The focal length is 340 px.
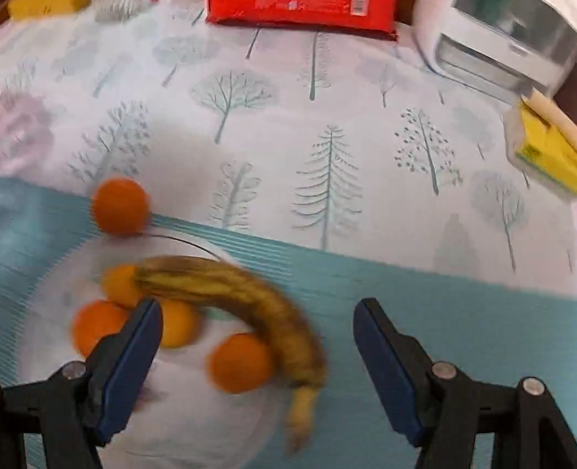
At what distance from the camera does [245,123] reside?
12.58 inches

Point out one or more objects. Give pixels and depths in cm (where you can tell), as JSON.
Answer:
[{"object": "white plate", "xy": [168, 446], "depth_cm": 18.0}, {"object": "yellow tissue pack", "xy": [548, 148]}, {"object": "browned banana", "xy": [240, 294], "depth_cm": 20.6}, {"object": "larger orange", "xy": [121, 205], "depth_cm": 22.1}]

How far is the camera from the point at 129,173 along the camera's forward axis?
0.894ft

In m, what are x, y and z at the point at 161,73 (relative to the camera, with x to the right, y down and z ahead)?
(-0.147, -0.190, 0.344)

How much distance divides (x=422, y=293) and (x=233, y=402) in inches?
6.68

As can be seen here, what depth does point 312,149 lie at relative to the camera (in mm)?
317

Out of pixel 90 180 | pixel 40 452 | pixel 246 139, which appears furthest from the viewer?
pixel 246 139

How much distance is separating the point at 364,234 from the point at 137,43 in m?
0.385

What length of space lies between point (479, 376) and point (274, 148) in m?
0.279

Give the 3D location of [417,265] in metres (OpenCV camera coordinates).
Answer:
(0.111, 0.028, 0.273)

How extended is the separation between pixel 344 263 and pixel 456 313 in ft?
0.361

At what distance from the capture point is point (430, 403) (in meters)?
0.072

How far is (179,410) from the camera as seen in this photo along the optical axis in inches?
7.61

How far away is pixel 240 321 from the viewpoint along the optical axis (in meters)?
0.230

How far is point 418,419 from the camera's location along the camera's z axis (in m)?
0.067

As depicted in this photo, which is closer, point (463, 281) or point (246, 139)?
point (463, 281)

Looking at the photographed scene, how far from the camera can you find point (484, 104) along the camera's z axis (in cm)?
42.2

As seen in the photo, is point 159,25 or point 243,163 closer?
point 243,163
